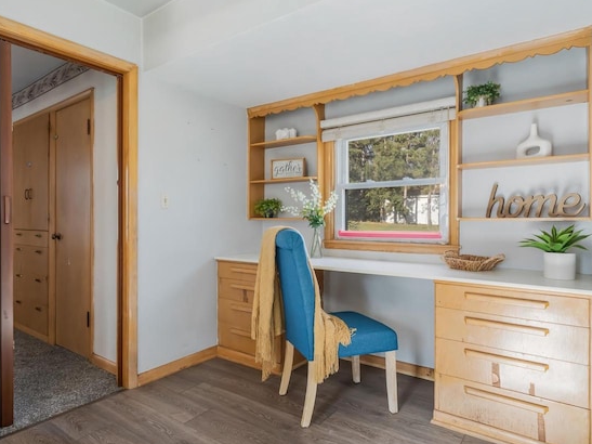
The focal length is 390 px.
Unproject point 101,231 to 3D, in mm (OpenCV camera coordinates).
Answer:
(-1420, 67, 2783)

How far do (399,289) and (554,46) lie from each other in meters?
1.67

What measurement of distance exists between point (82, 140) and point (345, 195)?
2098 mm

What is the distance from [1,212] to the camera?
1.94 metres

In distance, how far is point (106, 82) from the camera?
2712 millimetres

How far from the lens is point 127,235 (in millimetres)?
2467

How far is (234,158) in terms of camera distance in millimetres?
3234

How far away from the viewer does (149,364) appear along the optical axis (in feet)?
8.46

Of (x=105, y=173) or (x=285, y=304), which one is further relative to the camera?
(x=105, y=173)

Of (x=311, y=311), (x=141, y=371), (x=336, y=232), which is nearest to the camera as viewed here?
(x=311, y=311)

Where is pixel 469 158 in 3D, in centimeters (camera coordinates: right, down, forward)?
(110, -40, 247)

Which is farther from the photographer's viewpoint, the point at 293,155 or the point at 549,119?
the point at 293,155

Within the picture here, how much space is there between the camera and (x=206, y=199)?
9.80ft

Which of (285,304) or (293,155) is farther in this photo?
(293,155)

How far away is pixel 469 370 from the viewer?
1956mm

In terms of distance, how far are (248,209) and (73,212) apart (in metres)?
1.41

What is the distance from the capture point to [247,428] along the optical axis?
2001mm

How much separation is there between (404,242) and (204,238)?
58.9 inches

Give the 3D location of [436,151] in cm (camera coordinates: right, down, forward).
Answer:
(96, -48, 265)

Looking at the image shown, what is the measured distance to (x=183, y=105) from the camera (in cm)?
281

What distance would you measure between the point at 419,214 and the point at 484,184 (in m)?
0.47

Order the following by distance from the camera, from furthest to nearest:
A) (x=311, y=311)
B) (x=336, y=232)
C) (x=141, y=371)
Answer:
(x=336, y=232), (x=141, y=371), (x=311, y=311)

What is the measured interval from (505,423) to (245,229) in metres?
2.26
